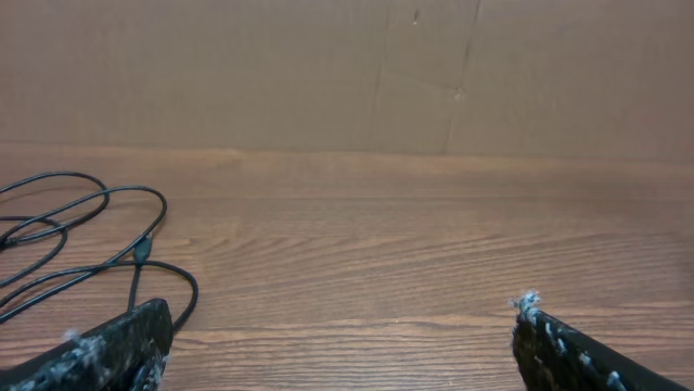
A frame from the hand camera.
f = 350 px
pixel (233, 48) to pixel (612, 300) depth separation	0.162 m
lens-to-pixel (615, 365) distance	0.062 m
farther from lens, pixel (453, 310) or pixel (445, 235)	pixel (445, 235)
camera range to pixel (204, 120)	0.567 m
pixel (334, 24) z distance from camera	0.527 m
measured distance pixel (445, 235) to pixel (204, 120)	0.413 m
